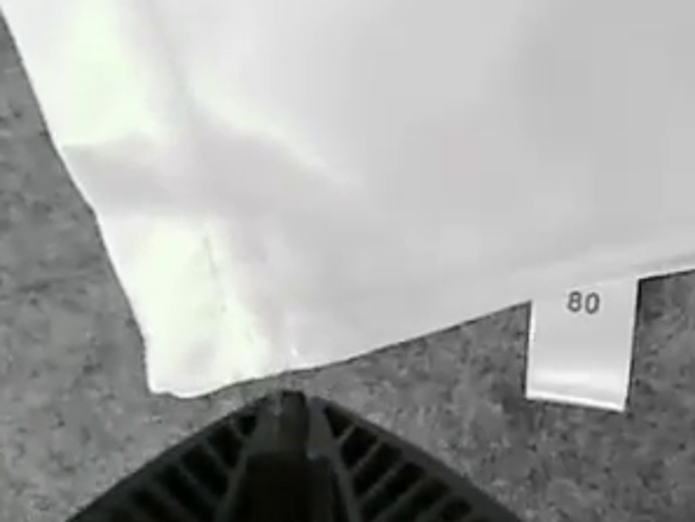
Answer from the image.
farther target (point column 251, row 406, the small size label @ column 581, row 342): the small size label @ column 581, row 342
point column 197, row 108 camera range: 14.7 centimetres
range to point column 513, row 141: 14.7 centimetres
